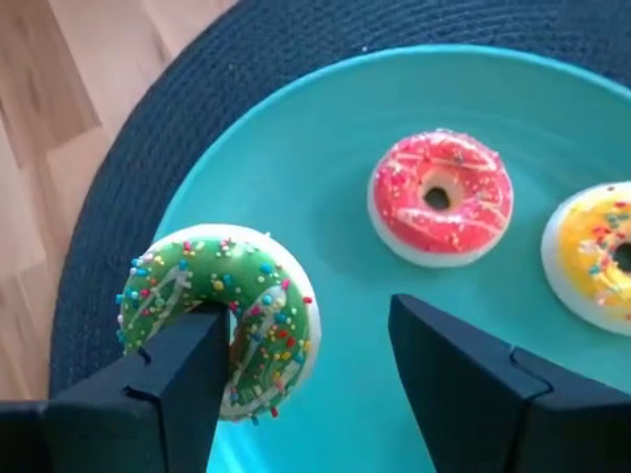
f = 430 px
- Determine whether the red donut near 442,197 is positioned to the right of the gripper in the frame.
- Yes
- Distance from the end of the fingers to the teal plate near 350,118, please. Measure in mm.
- 90 mm
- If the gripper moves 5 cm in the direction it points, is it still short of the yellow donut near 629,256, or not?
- No
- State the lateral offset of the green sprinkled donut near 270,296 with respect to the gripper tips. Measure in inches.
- 0.5 in to the left
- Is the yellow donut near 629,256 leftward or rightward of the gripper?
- Right
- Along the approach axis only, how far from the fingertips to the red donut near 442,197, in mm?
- 60 mm
